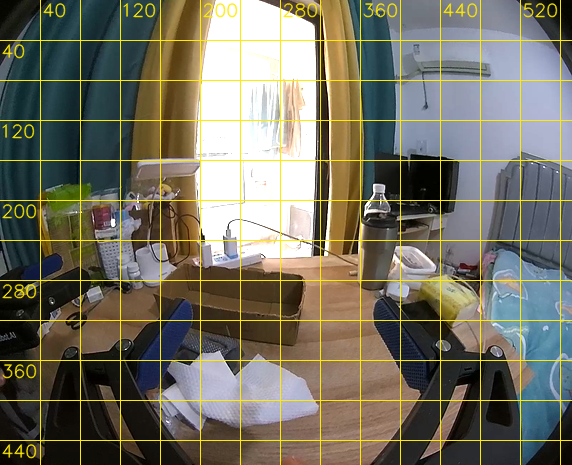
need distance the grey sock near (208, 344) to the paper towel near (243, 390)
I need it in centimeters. approximately 9 centimeters
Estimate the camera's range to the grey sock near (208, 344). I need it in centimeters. approximately 26 centimeters
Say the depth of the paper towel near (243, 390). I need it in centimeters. approximately 19 centimeters
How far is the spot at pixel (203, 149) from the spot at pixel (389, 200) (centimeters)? approximately 168 centimeters
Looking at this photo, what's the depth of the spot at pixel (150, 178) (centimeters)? approximately 36 centimeters
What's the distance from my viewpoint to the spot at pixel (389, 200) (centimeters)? approximately 161 centimeters
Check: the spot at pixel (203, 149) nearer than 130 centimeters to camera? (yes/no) no
